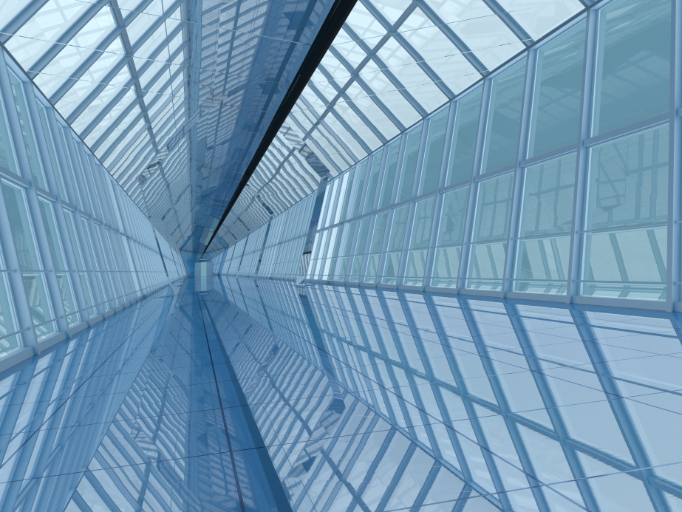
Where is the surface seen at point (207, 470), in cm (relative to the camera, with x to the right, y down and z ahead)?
(-54, 83, 295)

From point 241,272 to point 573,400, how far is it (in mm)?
59865

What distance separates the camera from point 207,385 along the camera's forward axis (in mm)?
4969

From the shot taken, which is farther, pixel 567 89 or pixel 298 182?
pixel 567 89

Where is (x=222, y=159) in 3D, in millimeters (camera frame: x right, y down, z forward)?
(-3302, -2613, 17517)

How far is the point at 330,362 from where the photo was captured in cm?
561

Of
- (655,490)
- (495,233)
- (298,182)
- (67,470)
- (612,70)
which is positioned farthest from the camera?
(612,70)

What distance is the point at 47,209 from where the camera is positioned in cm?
2101

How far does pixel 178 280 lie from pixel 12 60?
33.2 meters

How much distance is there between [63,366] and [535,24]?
8.25 metres

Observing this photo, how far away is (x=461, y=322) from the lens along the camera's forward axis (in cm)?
791

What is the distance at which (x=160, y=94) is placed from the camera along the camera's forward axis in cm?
1145

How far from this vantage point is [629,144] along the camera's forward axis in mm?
42387

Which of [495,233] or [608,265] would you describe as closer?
[495,233]

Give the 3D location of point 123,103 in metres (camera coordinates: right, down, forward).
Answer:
(-4.47, -2.99, 12.48)

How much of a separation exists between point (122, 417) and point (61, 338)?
593 cm

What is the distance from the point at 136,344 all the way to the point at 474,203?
7691mm

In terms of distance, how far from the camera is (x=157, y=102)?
1203cm

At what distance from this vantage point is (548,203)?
1486 inches

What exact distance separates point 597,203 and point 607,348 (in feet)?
124

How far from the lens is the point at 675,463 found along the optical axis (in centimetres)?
261

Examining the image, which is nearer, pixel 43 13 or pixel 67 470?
pixel 67 470

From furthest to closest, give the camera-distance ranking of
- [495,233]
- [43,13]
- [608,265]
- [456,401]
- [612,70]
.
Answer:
[612,70], [608,265], [495,233], [43,13], [456,401]
